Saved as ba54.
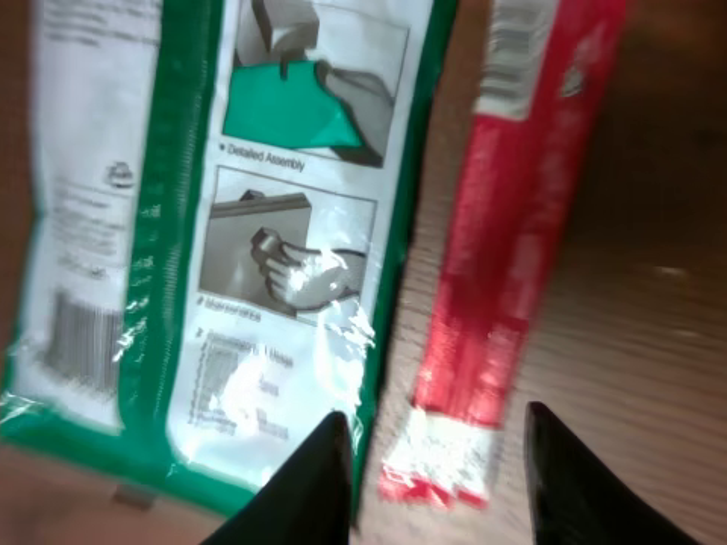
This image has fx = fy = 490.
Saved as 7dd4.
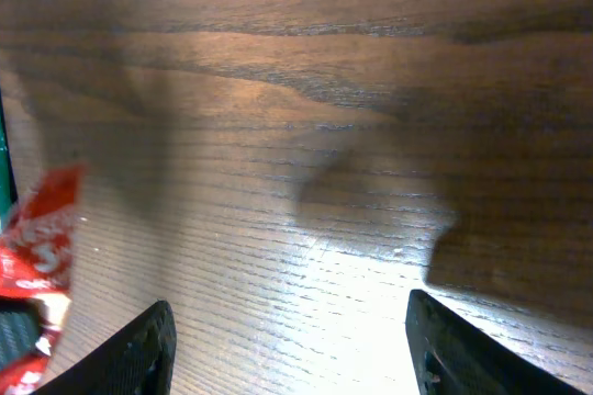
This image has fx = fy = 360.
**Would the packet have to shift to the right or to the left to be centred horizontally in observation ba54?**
Left

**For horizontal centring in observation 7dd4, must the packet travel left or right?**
Right

